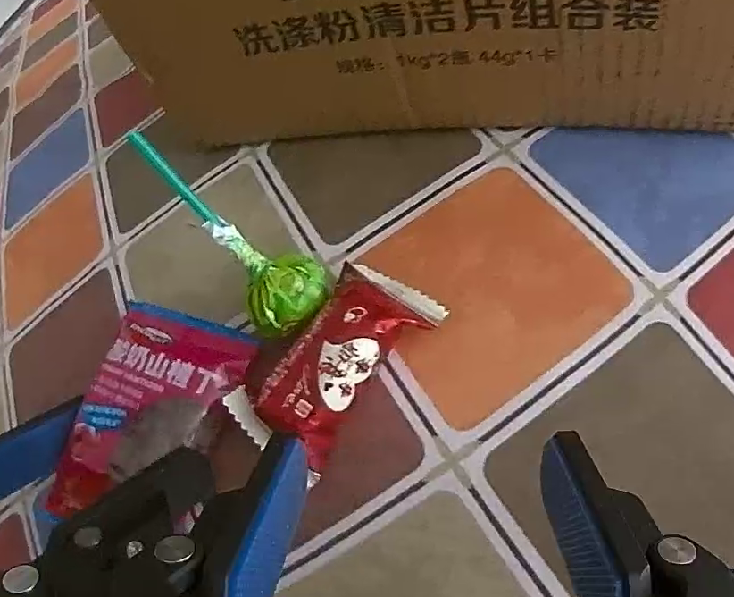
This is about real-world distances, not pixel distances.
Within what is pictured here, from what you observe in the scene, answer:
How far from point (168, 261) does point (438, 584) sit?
0.152m

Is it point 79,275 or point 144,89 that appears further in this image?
point 144,89

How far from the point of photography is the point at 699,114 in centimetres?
15.4

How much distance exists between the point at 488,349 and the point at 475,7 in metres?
0.099

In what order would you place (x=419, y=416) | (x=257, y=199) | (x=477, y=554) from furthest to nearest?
(x=257, y=199)
(x=419, y=416)
(x=477, y=554)

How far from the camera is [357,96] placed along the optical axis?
184mm

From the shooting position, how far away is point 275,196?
205mm

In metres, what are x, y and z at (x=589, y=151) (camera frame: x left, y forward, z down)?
(-0.076, 0.174, -0.051)

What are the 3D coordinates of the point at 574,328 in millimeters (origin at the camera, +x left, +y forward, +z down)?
(-58, 146, 9)

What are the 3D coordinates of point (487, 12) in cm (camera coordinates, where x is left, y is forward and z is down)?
(-3.3, 14.1, -8.3)

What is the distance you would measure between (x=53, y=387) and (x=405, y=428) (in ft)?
0.482

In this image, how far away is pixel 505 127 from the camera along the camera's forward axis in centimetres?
18.5

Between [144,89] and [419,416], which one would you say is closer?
[419,416]

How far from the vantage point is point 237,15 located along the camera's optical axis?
0.516 ft

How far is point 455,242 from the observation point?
17.2 centimetres

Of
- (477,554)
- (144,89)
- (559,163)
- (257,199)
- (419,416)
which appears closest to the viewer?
(477,554)

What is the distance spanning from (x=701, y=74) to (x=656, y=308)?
76 millimetres

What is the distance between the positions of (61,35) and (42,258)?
299 mm

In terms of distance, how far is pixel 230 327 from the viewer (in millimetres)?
182

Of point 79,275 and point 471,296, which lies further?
point 79,275

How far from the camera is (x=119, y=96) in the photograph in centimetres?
29.1

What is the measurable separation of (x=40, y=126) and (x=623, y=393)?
1.216 feet

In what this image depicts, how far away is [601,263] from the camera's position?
0.153m
